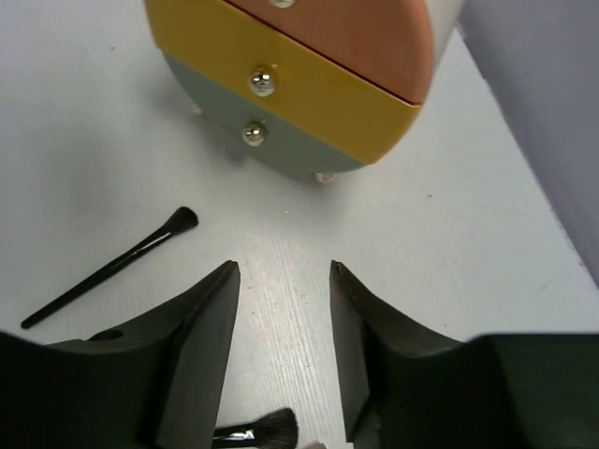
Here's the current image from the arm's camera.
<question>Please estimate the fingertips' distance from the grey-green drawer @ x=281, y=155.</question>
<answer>23.7 cm</answer>
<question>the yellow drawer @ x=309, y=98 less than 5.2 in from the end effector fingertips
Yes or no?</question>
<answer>no</answer>
